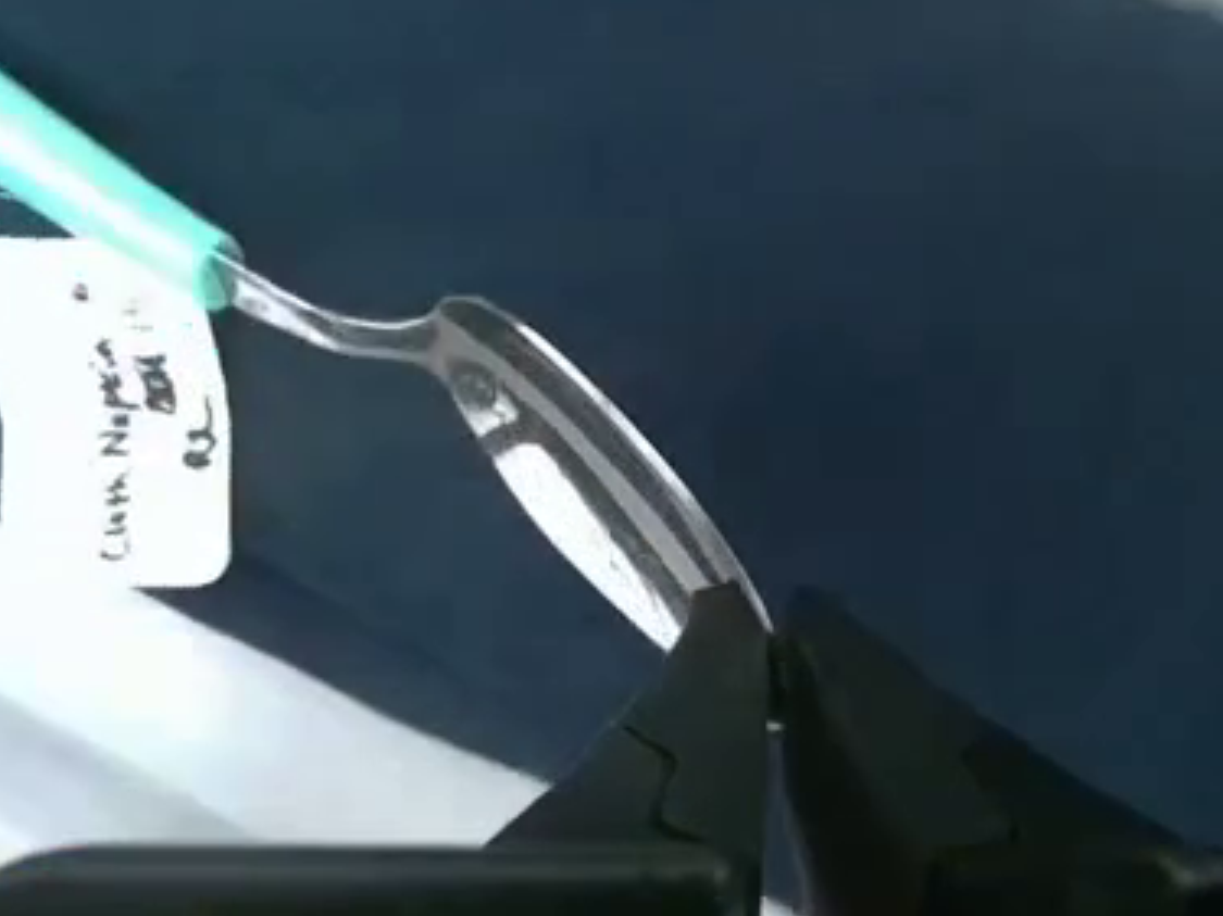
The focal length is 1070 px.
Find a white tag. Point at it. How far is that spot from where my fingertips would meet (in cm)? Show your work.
Where the fingertips would meet: at (770, 626), depth ≈ 10.9 cm
White tag: at (109, 379), depth ≈ 15.7 cm
Ahead = object depth − fingertip depth = 15.7 − 10.9 = 4.8 cm
Right of the fingertips ≈ -9.4 cm
Down from the fingertips ≈ -2.8 cm
Distance = √(ahead² + right² + down²) = √(4.8² + (-9.4)² + (-2.8)²) = 10.9 cm
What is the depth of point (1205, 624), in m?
0.122
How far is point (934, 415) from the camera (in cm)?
12.5
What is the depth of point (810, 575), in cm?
13.3
